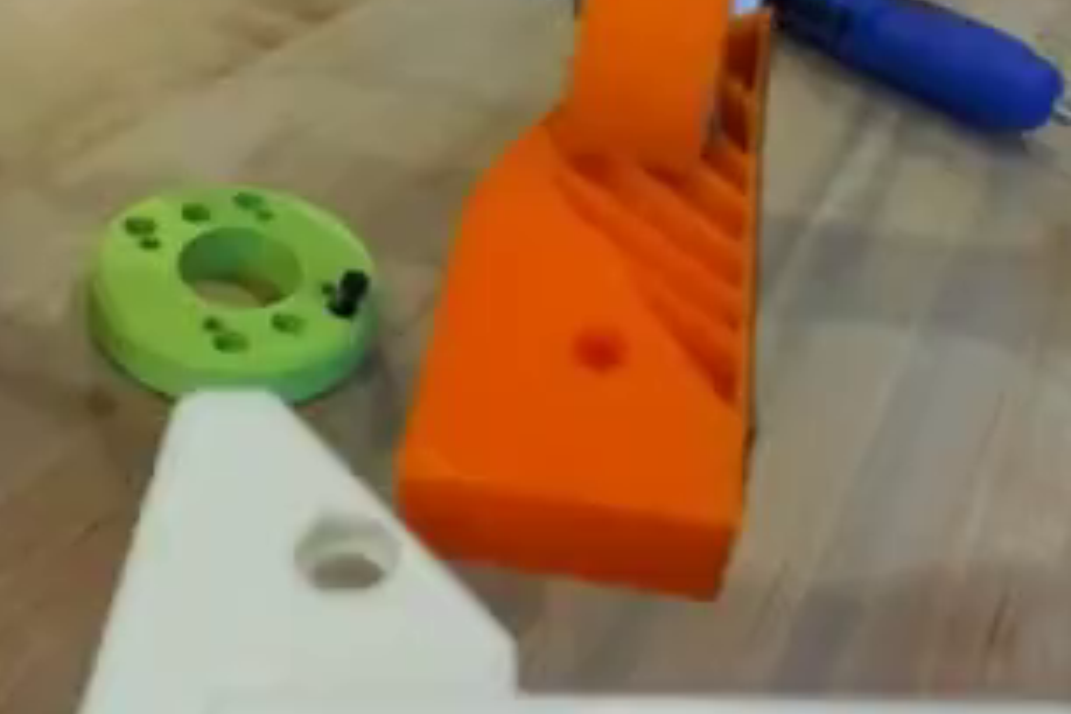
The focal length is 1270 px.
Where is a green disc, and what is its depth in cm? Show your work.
Location: (232, 274)
Edge pixels: (89, 284), (372, 299)
Apparent size = √((372 - 89)² + (299 - 284)²) = 283 px
True size ≈ 8.4 cm
Distance = focal length × true size / apparent size = 1270 × 8.4 / 283 = 37.7 cm
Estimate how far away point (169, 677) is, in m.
0.094
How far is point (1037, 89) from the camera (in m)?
0.608
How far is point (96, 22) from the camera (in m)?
0.524
